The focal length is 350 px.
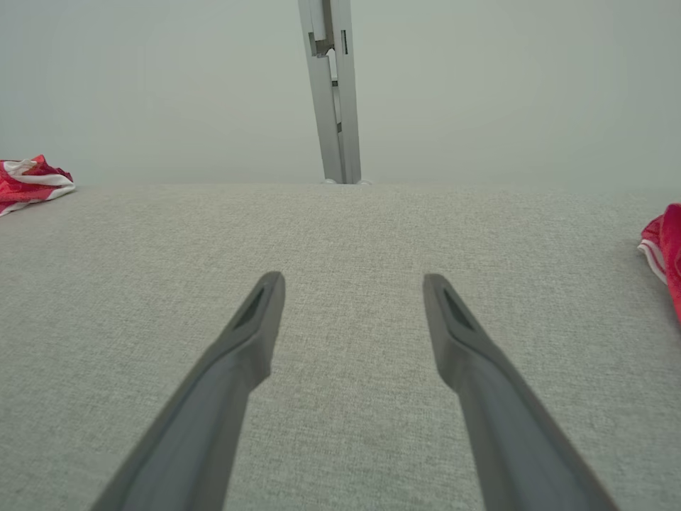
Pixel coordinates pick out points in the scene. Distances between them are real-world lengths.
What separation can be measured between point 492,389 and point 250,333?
53mm

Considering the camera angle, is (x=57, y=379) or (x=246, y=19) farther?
(x=246, y=19)

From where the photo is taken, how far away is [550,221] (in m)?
0.300

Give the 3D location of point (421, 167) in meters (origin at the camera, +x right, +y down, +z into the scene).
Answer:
(0.154, -0.169, 0.679)

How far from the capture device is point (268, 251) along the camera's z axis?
294 millimetres

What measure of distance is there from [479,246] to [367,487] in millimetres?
190

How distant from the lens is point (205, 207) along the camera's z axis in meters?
0.384

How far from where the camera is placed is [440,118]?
615 millimetres

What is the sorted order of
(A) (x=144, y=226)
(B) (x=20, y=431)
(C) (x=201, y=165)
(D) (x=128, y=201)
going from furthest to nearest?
(C) (x=201, y=165) > (D) (x=128, y=201) > (A) (x=144, y=226) > (B) (x=20, y=431)

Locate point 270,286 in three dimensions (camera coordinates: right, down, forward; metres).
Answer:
(-0.020, 0.009, 0.100)

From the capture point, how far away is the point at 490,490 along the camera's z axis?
62 millimetres

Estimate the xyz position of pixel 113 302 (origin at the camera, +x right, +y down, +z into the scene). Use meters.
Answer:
(-0.171, 0.036, 0.262)

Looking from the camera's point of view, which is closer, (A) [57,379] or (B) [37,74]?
(A) [57,379]

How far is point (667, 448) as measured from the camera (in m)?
0.150

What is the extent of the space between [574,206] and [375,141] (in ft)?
1.357

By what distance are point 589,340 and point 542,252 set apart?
84 millimetres

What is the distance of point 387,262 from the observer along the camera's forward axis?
0.873 ft

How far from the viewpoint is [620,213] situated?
1.006 feet

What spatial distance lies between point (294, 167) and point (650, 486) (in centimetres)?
68.8

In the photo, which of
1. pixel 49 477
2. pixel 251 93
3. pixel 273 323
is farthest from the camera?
pixel 251 93

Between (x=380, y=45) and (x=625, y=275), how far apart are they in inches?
19.80

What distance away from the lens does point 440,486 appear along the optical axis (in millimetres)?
150

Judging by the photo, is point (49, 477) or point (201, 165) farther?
point (201, 165)
